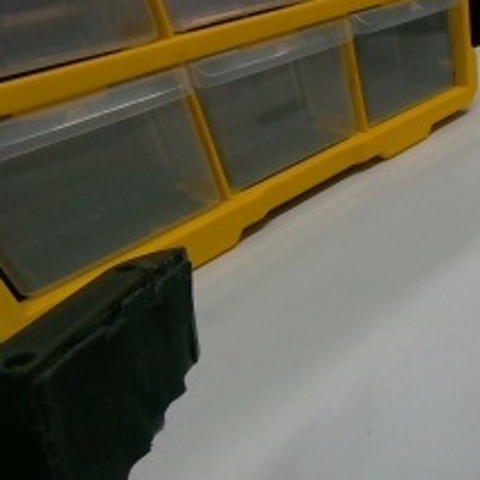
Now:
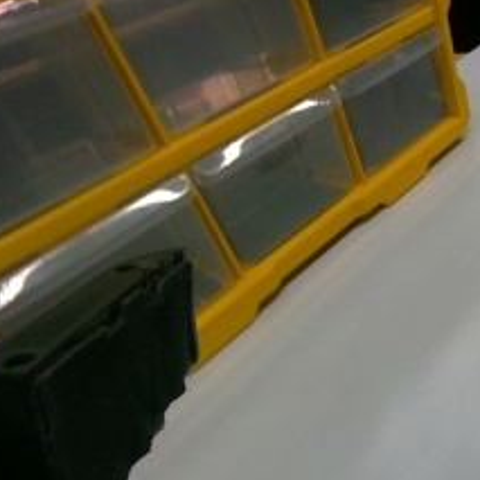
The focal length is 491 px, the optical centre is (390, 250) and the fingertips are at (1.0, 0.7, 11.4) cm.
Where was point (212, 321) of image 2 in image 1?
[193, 233]
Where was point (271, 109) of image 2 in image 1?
[282, 27]
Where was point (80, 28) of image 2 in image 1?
out of view
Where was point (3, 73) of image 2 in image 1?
out of view
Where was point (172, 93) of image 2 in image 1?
out of view
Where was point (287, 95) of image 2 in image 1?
[300, 17]
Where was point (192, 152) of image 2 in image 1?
[195, 50]
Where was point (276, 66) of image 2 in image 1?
out of view
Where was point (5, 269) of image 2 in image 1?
out of view
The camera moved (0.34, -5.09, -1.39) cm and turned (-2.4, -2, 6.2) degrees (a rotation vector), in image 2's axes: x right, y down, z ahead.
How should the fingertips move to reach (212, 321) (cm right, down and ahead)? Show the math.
In image 1: (193, 233)
Lens distortion: small
Without the rotation = (193, 233) rotated by (2.4, 2, -6.2) degrees = (211, 233)
Parallax in y = 233 − 321 = -88 px
Pixels from centre = 233 − 250 = -17 px
Depth = (focal length × move down − pixels from centre × move ahead) ÷ parallax = (491 × (-5.09) − (-17) × (-1.39)) ÷ (-88) = (-2499.19 − 23.63) ÷ (-88) = -2522.82 ÷ (-88) = 28.7 cm
Right of the camera = (x − centre x) × depth ÷ focal length = (212 − 390) × 28.7 ÷ 491 = -10.4 cm
Down from the camera = (y − centre y) × depth ÷ focal length = (321 − 250) × 28.7 ÷ 491 = 4.2 cm
Offset = (right, down, depth) − fingertips = (-10.4, 4.2, 28.7) − (1.0, 0.7, 11.4) = (-11.4, 3.5, 17.3) cm
If I closed now, would that point be between the fingertips? no
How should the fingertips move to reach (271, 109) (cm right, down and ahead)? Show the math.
In image 1: (282, 27)
Lens distortion: small
Without the rotation = (282, 27) rotated by (2.4, 2, -6.2) degrees = (273, 16)
Parallax in y = 16 − 109 = -93 px
Pixels from centre = 16 − 250 = -234 px
Depth = (focal length × move down − pixels from centre × move ahead) ÷ parallax = (491 × (-5.09) − (-234) × (-1.39)) ÷ (-93) = (-2499.19 − 325.26) ÷ (-93) = -2824.45 ÷ (-93) = 30.4 cm
Right of the camera = (x − centre x) × depth ÷ focal length = (271 − 390) × 30.4 ÷ 491 = -7.4 cm
Down from the camera = (y − centre y) × depth ÷ focal length = (109 − 250) × 30.4 ÷ 491 = -8.7 cm
Offset = (right, down, depth) − fingertips = (-7.4, -8.7, 30.4) − (1.0, 0.7, 11.4) = (-8.4, -9.4, 19.0) cm
If I closed now, would that point be between the fingertips? no
